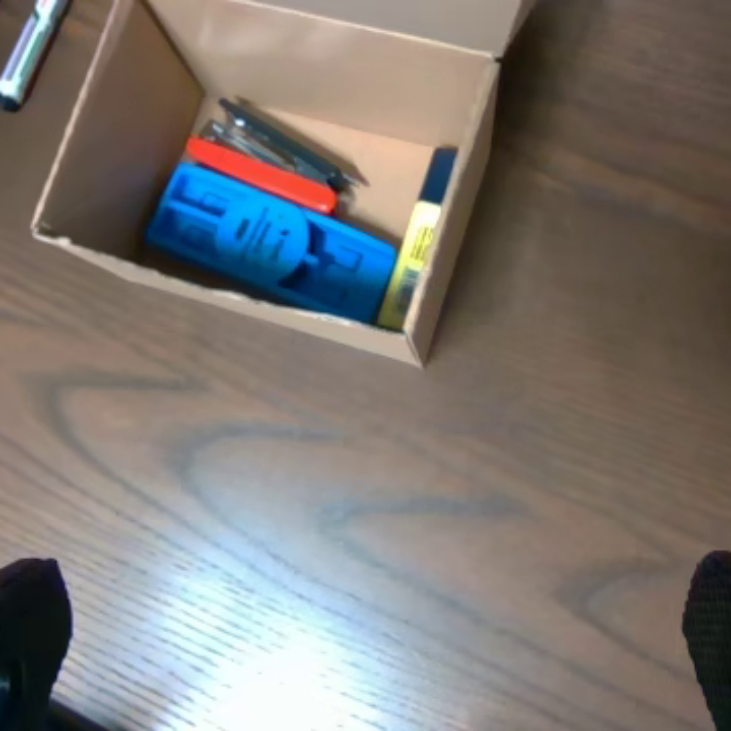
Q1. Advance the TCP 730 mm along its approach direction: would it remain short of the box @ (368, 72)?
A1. No.

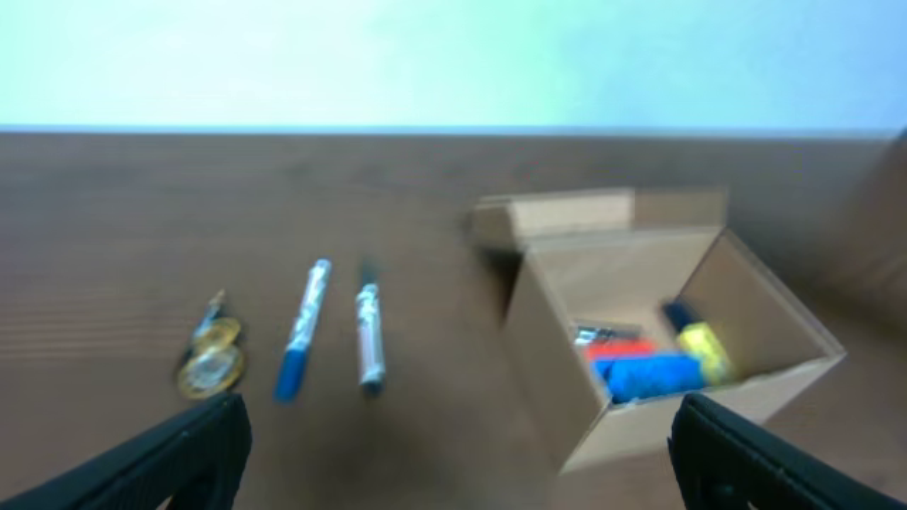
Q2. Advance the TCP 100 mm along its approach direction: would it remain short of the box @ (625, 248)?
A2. Yes.

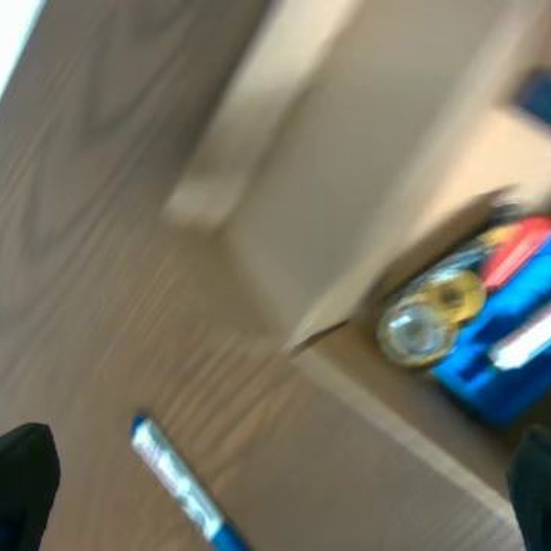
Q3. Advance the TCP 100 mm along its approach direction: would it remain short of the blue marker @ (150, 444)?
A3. Yes.

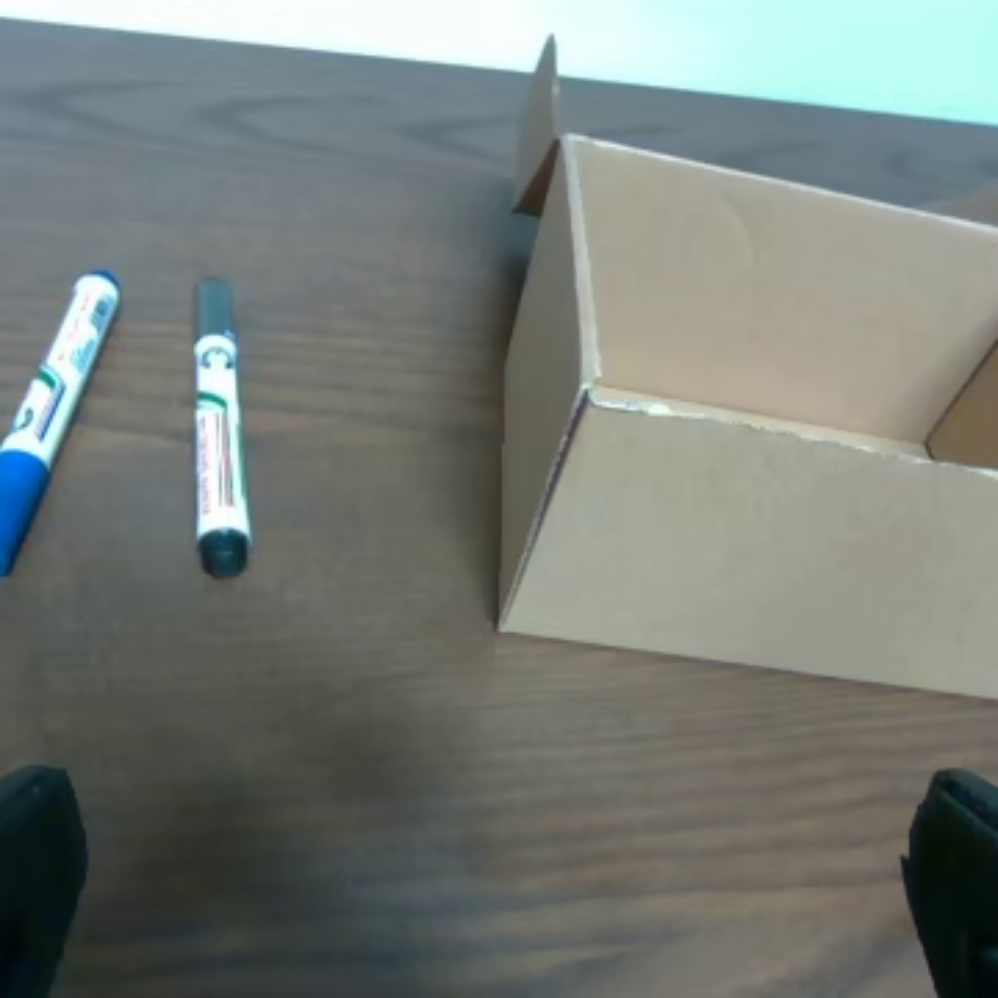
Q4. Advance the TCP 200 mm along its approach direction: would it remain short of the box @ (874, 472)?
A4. No.

